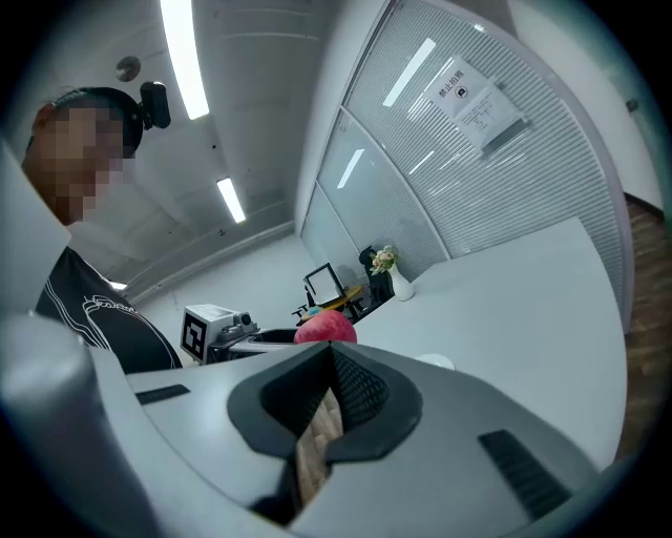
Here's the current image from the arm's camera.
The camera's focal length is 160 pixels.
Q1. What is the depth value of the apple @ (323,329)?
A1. 6.5 in.

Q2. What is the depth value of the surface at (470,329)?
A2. 13.6 in.

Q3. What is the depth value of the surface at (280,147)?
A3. 102.9 in.

